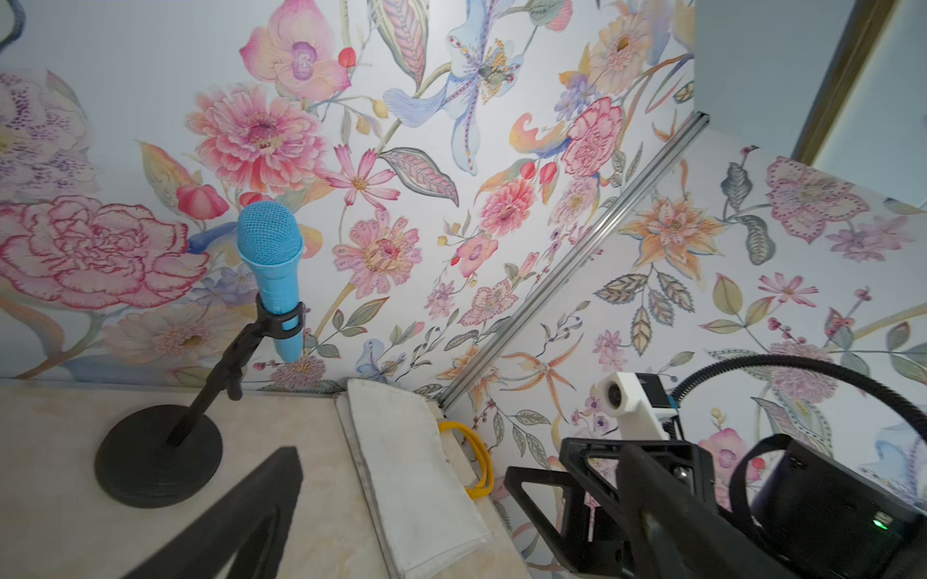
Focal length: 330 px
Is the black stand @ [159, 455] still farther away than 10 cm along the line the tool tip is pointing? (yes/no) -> Yes
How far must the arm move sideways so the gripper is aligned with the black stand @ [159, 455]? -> 32.4 cm left
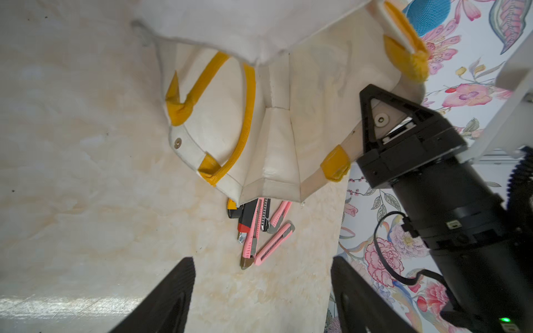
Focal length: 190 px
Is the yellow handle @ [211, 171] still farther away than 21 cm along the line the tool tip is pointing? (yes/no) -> No
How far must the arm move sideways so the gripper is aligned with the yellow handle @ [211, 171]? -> 6.6 cm left
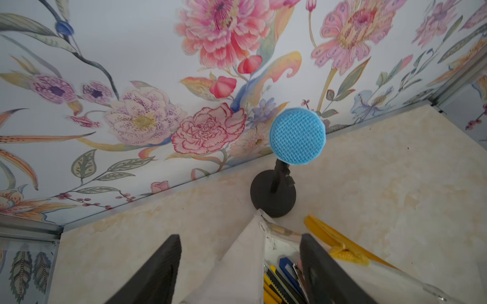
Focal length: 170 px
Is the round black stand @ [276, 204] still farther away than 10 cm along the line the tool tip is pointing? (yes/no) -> Yes
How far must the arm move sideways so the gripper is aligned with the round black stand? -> 8.3 cm right
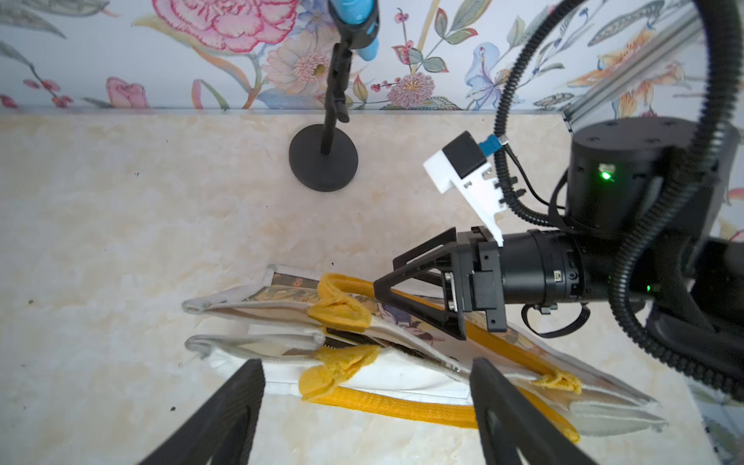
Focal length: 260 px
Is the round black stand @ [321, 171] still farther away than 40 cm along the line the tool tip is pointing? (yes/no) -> No
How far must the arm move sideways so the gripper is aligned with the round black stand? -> 7.3 cm left
